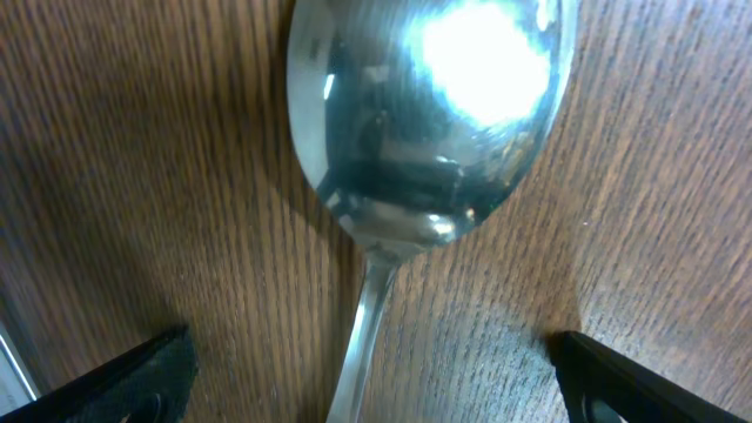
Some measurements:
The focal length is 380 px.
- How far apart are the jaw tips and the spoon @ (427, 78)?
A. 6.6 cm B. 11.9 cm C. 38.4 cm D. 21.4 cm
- A
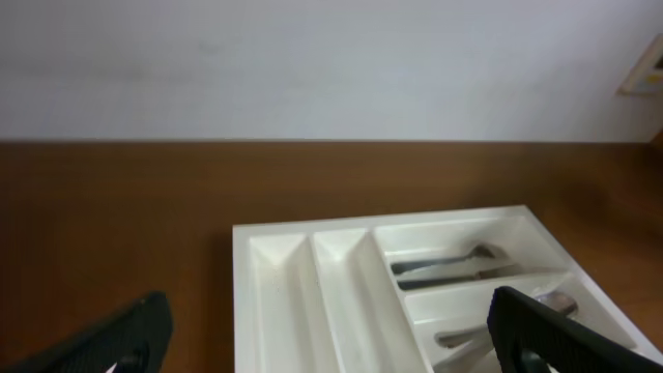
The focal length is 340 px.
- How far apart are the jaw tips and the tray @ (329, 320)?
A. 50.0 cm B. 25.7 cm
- B
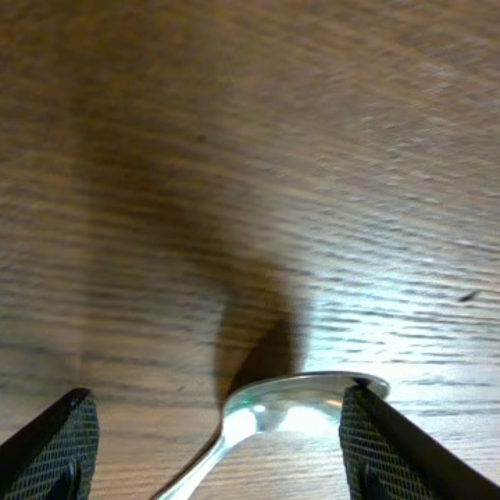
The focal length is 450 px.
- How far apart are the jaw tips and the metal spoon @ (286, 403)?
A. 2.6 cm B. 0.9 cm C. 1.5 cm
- A
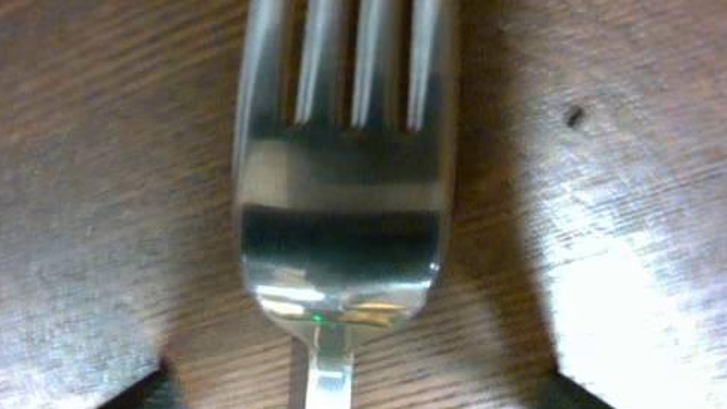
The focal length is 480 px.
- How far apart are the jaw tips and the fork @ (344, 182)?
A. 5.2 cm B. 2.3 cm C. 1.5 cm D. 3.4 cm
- A
